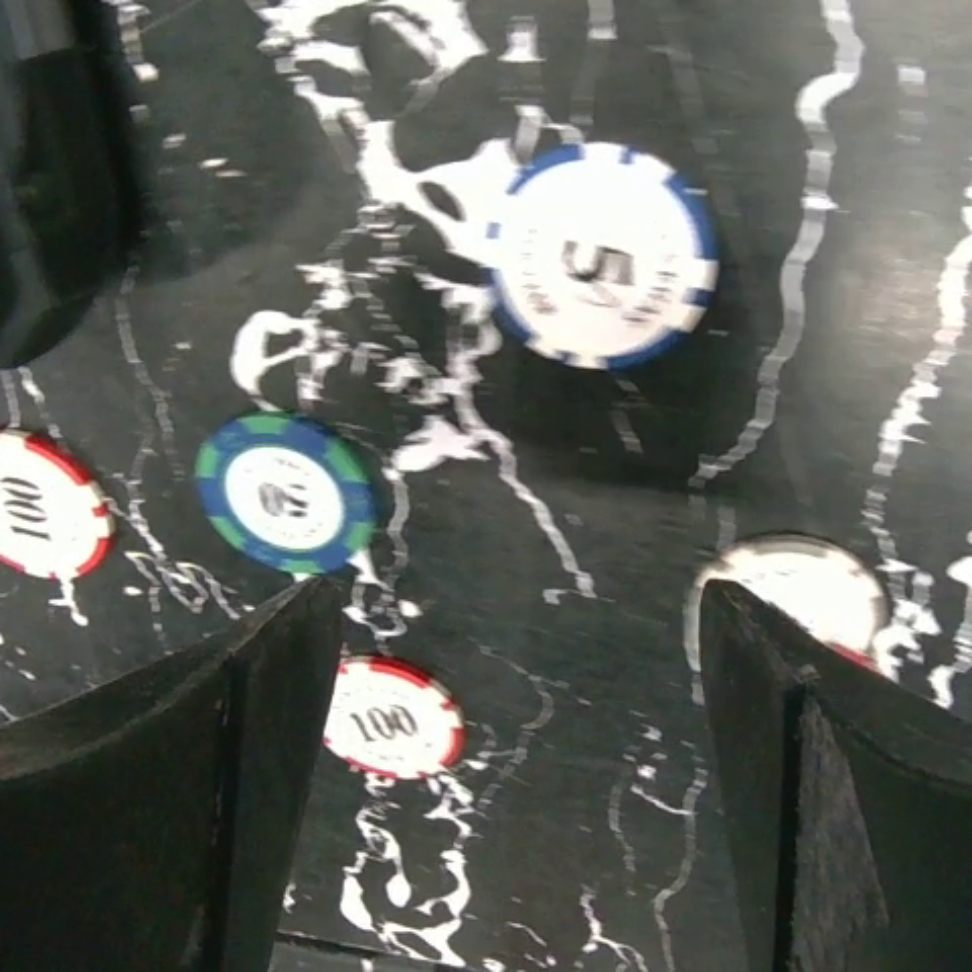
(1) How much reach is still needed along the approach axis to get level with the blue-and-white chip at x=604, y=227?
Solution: 5.0 cm
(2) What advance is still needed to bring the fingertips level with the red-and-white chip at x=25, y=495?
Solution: 5.0 cm
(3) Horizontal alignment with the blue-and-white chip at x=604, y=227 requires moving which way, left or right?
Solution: right
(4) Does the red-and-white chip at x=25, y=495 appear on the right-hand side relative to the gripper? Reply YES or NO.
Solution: NO
